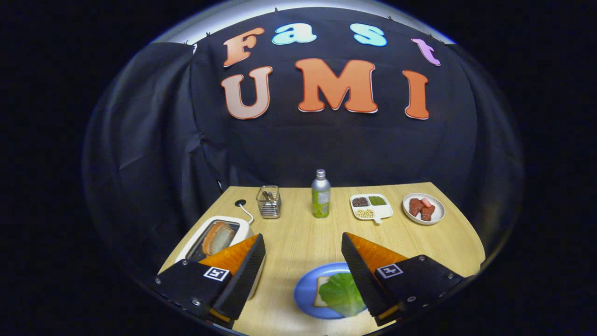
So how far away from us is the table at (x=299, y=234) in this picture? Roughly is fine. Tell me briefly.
The depth of the table at (x=299, y=234) is 0.46 metres.
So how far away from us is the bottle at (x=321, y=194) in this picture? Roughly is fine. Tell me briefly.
The depth of the bottle at (x=321, y=194) is 0.47 metres.
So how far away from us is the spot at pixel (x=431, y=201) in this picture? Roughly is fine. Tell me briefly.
The depth of the spot at pixel (x=431, y=201) is 0.48 metres.
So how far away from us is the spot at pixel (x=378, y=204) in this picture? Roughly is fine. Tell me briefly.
The depth of the spot at pixel (x=378, y=204) is 0.55 metres.
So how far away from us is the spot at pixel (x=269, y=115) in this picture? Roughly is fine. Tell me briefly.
The depth of the spot at pixel (x=269, y=115) is 0.69 metres.
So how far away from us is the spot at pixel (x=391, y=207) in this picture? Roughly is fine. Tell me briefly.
The depth of the spot at pixel (x=391, y=207) is 0.52 metres.
